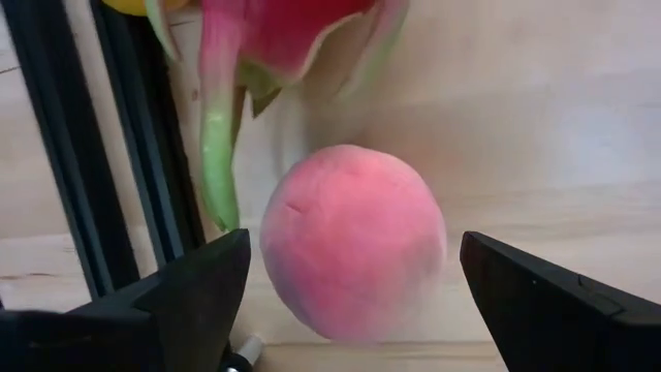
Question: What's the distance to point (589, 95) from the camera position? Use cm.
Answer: Roughly 13.8 centimeters

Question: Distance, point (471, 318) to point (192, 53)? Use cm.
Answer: Roughly 19.8 centimeters

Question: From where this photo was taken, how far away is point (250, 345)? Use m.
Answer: Roughly 0.201 meters

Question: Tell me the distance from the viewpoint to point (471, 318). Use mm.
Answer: Roughly 169 millimeters

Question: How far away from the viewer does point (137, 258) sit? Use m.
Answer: Roughly 0.203 meters

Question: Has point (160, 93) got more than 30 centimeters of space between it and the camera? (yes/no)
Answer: No

